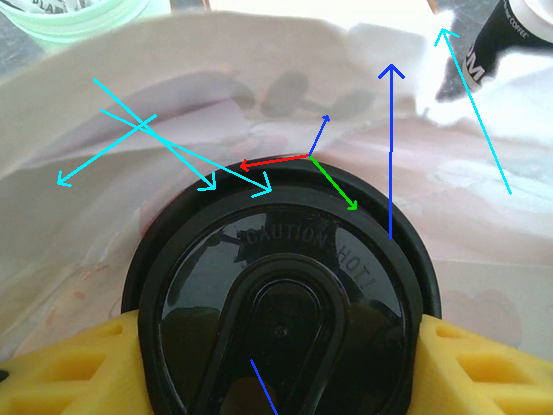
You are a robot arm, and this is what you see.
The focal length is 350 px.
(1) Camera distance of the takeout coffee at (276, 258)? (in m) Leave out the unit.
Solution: 0.08
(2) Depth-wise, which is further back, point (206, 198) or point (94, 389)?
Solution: point (206, 198)
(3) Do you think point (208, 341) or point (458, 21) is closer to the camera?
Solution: point (208, 341)
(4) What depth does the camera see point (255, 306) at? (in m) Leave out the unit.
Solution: 0.08
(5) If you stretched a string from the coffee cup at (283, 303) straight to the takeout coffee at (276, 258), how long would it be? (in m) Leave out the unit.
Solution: 0.01
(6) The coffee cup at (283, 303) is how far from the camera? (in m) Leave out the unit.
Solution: 0.08
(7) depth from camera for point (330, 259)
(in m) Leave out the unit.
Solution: 0.09
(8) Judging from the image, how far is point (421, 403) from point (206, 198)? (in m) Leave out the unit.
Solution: 0.07
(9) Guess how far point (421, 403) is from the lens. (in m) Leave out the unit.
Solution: 0.08
